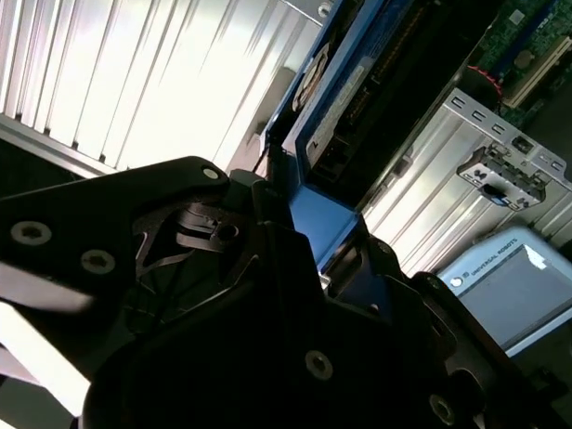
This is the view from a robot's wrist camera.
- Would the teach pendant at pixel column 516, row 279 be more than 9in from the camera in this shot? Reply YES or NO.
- YES
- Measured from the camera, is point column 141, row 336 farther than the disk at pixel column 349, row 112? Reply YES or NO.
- NO
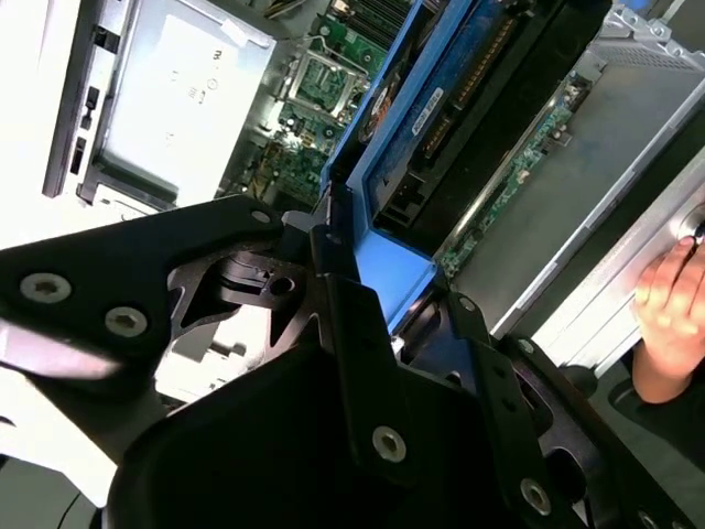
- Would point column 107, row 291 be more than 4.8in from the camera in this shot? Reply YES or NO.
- NO
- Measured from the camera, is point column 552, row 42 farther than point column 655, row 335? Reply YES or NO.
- NO
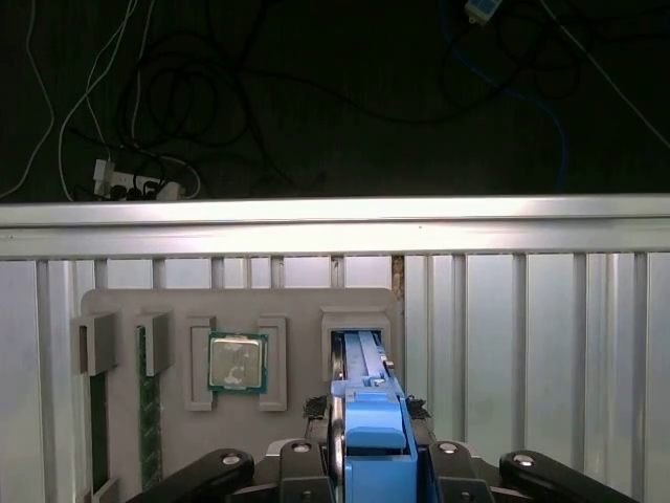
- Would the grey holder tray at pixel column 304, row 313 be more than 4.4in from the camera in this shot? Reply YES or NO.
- YES
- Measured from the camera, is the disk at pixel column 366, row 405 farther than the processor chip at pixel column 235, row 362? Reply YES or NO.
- NO
